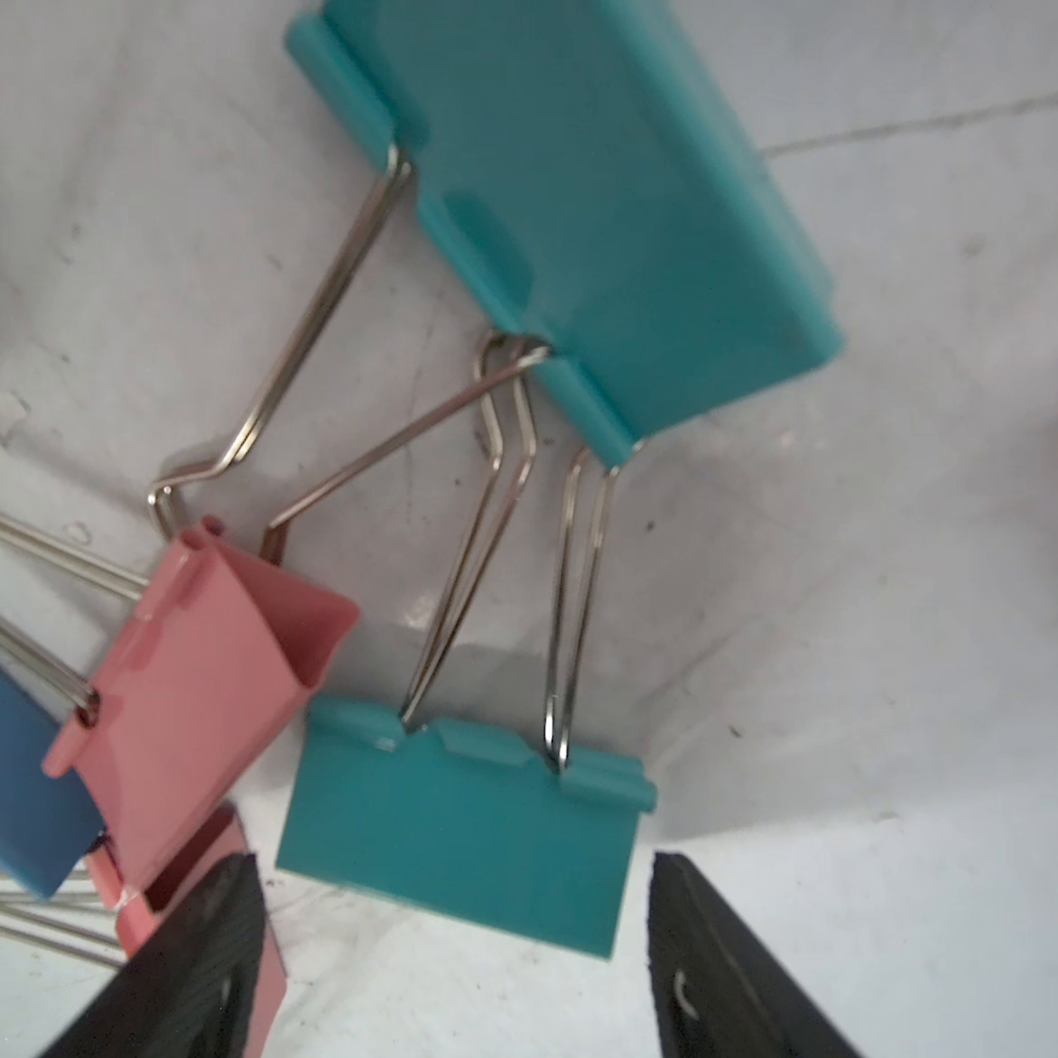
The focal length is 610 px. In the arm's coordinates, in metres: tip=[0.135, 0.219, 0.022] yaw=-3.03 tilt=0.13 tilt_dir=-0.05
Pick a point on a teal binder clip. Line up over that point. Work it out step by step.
Teal binder clip: at (450, 818)
Spot straight below the gripper: (465, 842)
Gap right in the picture ≈ -0.001 m
Gap up in the picture ≈ 0.017 m
Picture right, in the arm's axes = (cos(yaw), sin(yaw)) = (cos(-3.03), sin(-3.03)) = (-0.994, -0.111)
Picture up, in the arm's axes = (-sin(yaw), cos(yaw)) = (0.111, -0.994)
Move = gap right · picture right + gap up · picture up = -0.001 · (-0.994, -0.111) + 0.017 · (0.111, -0.994) = (0.003, -0.017) m
Target = tip + move = (0.135, 0.219) + (0.003, -0.017) = (0.138, 0.202) m
Length of the move = √(0.003² + (-0.017)²) = 0.017 m
Lined up before the move (within 0.02 m)? 0.017 < 0.02, so yes
